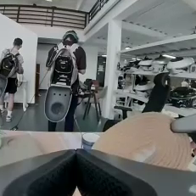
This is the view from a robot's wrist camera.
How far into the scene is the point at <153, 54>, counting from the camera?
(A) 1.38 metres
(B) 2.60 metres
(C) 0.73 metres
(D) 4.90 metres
B
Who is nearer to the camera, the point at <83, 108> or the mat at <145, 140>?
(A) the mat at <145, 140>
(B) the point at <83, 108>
A
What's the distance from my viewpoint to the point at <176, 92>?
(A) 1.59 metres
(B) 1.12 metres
A
